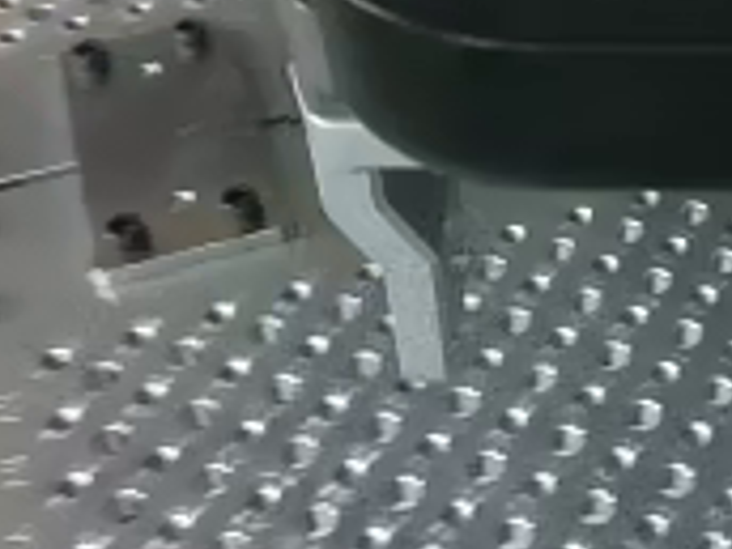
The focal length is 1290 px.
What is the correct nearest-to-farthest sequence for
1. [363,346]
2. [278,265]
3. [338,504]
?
[338,504]
[363,346]
[278,265]

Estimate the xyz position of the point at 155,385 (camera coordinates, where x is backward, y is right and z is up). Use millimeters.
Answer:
(-334, -51, -27)

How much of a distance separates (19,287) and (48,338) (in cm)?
2.2

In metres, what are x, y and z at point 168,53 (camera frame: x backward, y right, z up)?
(-0.417, -0.060, 0.068)

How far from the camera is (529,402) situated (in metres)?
0.315

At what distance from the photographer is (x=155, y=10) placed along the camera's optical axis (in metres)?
0.441

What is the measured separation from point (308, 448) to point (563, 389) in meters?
0.063

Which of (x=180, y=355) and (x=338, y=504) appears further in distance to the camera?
(x=180, y=355)

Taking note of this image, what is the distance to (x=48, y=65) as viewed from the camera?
42.7 centimetres

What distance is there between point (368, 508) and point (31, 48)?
0.688 feet

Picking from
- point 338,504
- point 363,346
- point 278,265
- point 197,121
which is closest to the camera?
point 338,504

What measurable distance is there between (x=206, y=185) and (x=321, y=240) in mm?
37

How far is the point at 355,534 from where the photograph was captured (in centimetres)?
29.7

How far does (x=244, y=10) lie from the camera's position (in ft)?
1.434

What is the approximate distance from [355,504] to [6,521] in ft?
0.257

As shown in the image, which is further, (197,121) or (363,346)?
(197,121)

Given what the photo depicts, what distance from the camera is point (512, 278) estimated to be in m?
0.343

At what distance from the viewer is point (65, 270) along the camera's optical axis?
0.365 metres

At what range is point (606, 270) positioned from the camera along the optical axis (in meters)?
0.344

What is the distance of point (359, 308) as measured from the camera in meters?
0.345

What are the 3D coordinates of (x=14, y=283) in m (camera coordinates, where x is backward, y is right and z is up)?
(-0.364, -0.091, -0.002)

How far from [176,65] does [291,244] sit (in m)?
0.083
